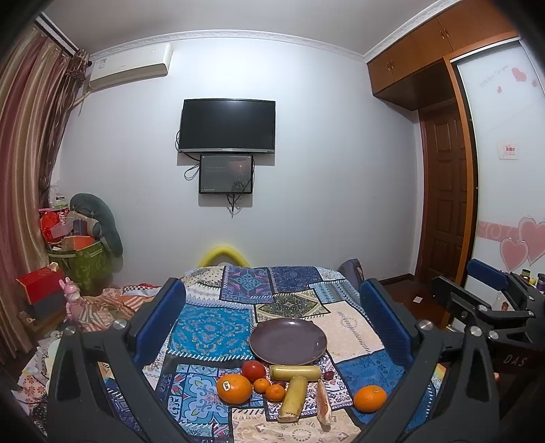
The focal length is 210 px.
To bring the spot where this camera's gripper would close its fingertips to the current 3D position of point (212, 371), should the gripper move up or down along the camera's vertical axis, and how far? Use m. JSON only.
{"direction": "down", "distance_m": 0.297}

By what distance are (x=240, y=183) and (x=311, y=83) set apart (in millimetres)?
1129

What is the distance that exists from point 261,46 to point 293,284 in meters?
1.961

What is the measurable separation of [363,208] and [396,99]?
127.0 centimetres

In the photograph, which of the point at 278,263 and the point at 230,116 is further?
the point at 278,263

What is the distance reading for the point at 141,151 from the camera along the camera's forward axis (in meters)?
1.364

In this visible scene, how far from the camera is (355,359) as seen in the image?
39.3 cm

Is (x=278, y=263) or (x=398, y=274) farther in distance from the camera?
(x=398, y=274)

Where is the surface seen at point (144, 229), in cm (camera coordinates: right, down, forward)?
(-101.9, 7.7, 143.3)

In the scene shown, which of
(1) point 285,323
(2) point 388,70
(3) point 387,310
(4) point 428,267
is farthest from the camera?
(4) point 428,267

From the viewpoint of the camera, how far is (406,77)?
1.202 m

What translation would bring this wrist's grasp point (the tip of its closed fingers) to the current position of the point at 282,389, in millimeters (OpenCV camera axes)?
(17, 281, 165)

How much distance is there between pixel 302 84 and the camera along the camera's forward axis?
1.565m

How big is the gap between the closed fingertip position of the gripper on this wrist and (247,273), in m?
0.794

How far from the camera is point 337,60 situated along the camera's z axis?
5.230ft

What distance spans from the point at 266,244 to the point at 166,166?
3.288 feet

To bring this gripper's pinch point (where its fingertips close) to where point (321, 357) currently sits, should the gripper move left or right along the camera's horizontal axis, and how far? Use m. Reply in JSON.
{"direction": "right", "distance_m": 0.117}

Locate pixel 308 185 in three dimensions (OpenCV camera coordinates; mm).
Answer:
(286, -276, 1679)

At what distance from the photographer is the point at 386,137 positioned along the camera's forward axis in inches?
70.72

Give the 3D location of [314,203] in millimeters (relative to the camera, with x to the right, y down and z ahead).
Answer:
(340, -133, 1705)

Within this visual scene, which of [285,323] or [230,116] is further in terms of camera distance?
[230,116]

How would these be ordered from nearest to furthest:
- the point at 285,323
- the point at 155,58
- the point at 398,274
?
the point at 285,323, the point at 155,58, the point at 398,274

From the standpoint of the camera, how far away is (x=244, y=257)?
163.3 cm

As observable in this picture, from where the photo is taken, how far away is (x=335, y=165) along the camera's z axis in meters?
1.709

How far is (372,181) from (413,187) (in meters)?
0.640

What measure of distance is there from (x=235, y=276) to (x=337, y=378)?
0.598 metres

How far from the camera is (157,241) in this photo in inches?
57.72
